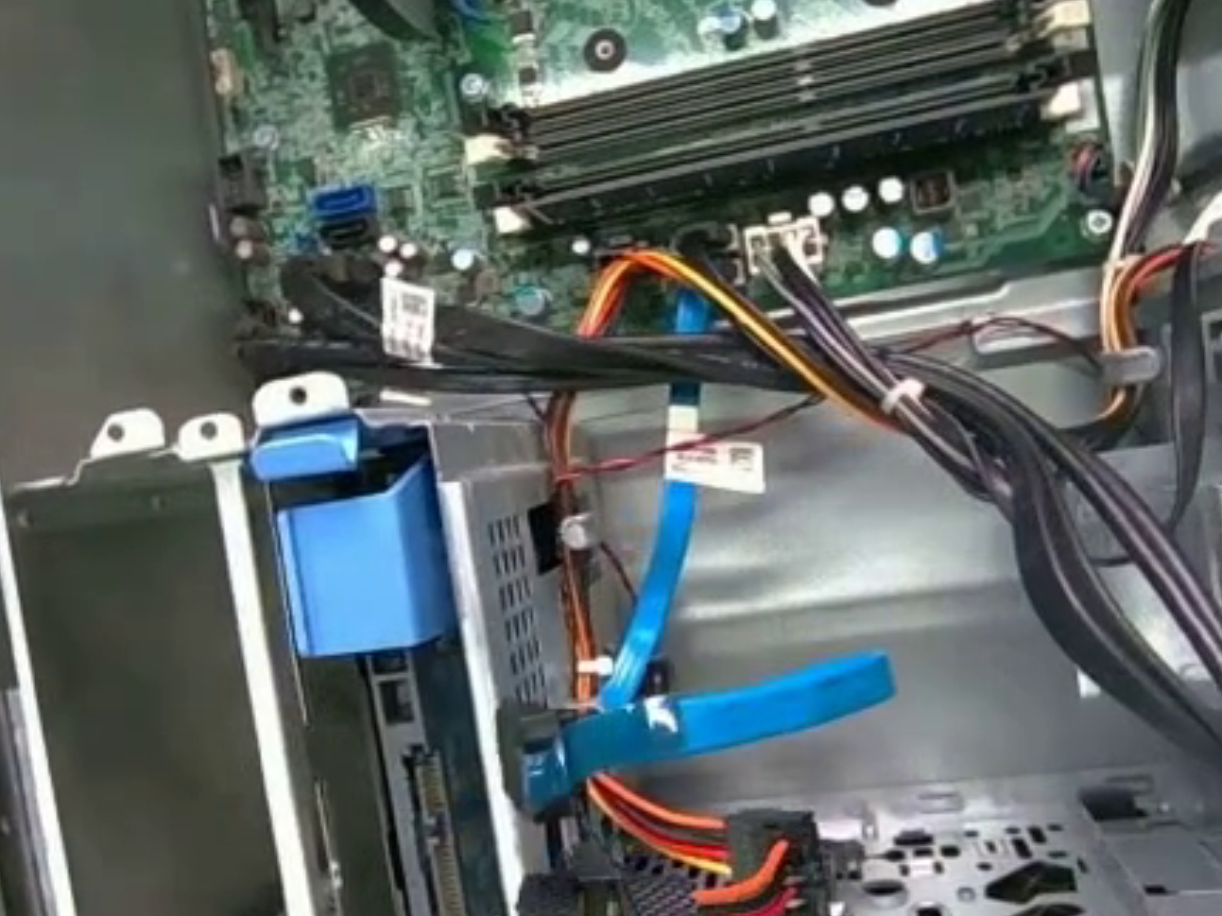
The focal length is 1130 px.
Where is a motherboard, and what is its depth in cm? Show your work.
Position in the image: (528, 41)
Endpoints: (211, 63), (1092, 63)
Apparent size = 1092 - 211 = 881 px
Physical size ≈ 24.4 cm
Distance = focal length · physical size / apparent size = 1130 · 24.4 / 881 = 31.3 cm
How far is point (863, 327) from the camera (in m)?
0.31
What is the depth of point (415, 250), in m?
0.32
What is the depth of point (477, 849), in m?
0.20
